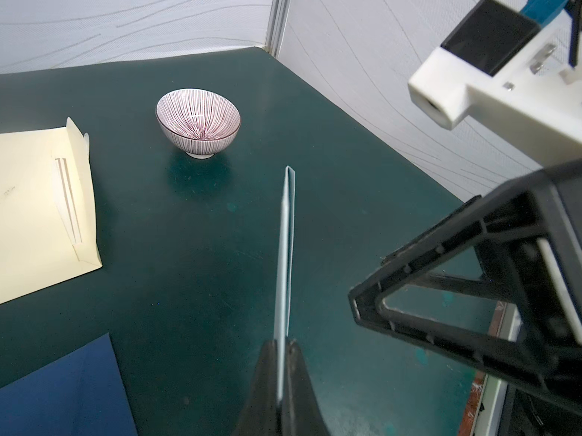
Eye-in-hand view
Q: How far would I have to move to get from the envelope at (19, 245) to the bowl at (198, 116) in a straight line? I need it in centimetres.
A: 26 cm.
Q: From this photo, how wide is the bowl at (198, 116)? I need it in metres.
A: 0.11 m.
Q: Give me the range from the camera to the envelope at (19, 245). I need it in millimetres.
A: 244 mm.
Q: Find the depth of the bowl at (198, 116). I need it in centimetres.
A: 39 cm.
